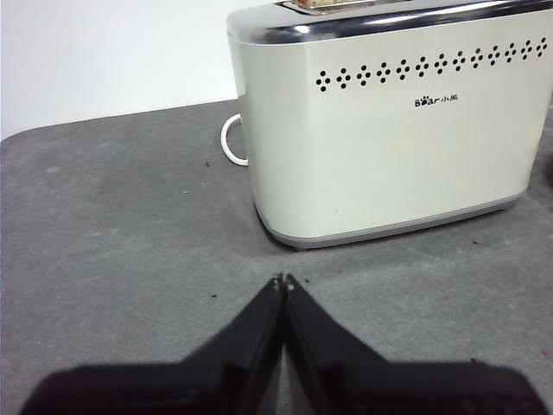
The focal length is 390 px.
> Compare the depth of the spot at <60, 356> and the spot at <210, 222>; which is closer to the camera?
Of the spot at <60, 356> and the spot at <210, 222>, the one in front from the camera's view is the spot at <60, 356>.
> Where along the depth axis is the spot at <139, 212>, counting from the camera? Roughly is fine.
Measured from the camera, the spot at <139, 212> is 43 cm away.
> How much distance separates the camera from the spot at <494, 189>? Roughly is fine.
From the viewpoint of this photo, the spot at <494, 189> is 34 cm away.
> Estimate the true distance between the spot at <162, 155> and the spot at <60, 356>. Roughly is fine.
The distance of the spot at <162, 155> from the spot at <60, 356> is about 33 cm.
